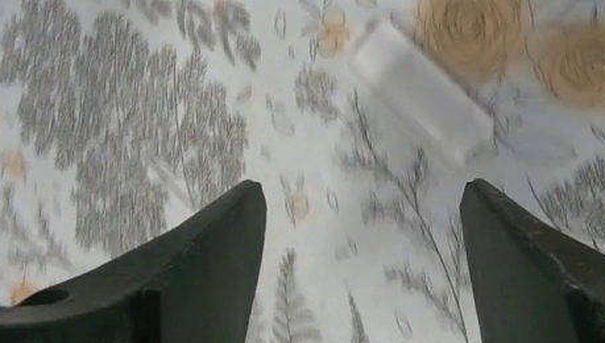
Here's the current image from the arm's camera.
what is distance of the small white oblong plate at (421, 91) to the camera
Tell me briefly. The small white oblong plate at (421, 91) has a depth from the camera of 197 millimeters.
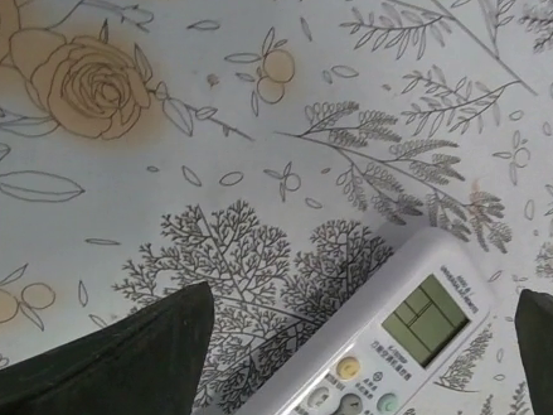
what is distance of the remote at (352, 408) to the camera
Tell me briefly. The remote at (352, 408) has a depth from the camera of 183 millimeters.
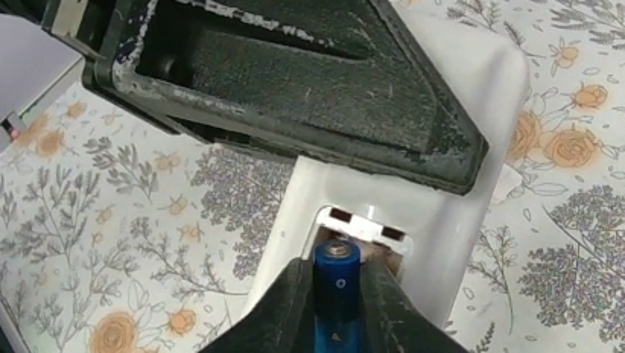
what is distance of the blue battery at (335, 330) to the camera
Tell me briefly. The blue battery at (335, 330) has a depth from the camera of 144 millimeters.
